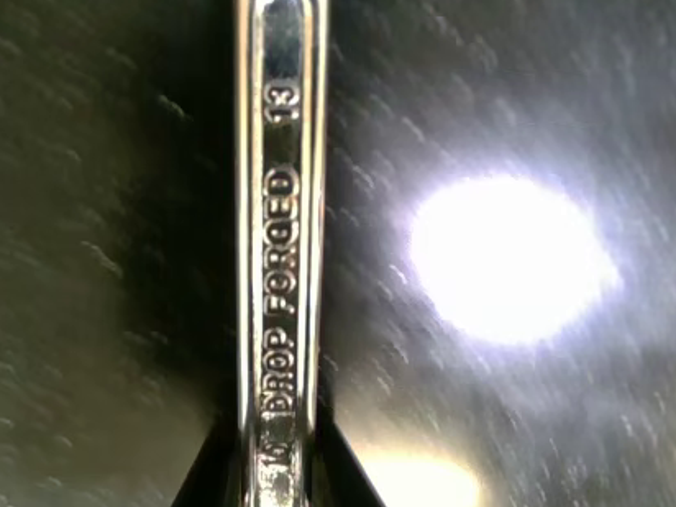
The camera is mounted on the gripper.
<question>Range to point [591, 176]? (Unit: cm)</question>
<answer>8.5 centimetres</answer>
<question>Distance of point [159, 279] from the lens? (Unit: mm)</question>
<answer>81 millimetres</answer>
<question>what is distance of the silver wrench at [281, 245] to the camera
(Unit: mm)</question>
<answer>79 millimetres</answer>
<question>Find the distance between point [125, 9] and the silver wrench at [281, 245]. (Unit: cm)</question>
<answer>3.9 centimetres</answer>
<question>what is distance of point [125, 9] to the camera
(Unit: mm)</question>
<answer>68 millimetres</answer>
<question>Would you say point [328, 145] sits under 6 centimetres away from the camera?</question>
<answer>Nope</answer>
